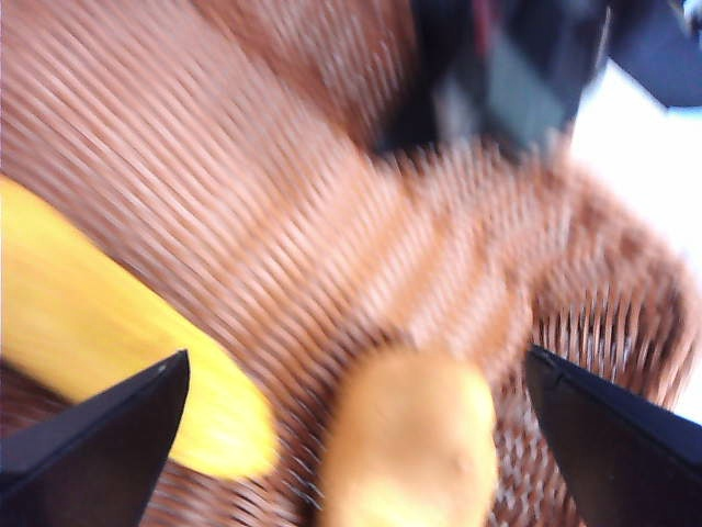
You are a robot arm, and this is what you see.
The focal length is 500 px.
Input: Left or right: which way must the jaws travel to line up with the potato? Reply in plain English.
Output: With the gripper as reference, the potato sits to the right.
Input: If we only count the gripper's forward direction, how far is the potato from the fingertips in cm? Reply in plain English.
Output: Along where the gripper points, the separation between its tips and the potato is 2.5 centimetres.
Input: The corn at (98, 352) — how much sideways and how much up or down to line up in cm? Reply in plain English.
Output: The end effector points straight at the corn after shifting 7.1 centimetres left and 0.1 centimetres up.
